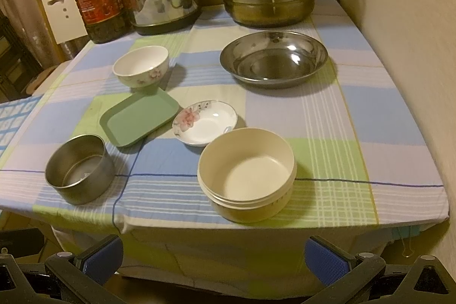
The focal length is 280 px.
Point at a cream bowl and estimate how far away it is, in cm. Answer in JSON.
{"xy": [247, 173], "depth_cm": 38.5}
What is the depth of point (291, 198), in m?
0.350
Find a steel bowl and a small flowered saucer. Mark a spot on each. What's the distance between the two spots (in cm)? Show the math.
Steel bowl: at (80, 169), depth ≈ 45.9 cm
Small flowered saucer: at (205, 122), depth ≈ 47.1 cm
Gap across the image ≈ 23.3 cm
Depth gap = 47.1 − 45.9 = 1.2 cm
Distance = √(gap across the image² + depth gap²) = √(23.3² + 1.2²) = 23.3 cm
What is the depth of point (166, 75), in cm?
60.3
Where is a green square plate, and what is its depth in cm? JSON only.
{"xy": [138, 117], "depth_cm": 52.2}
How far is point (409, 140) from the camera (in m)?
0.366
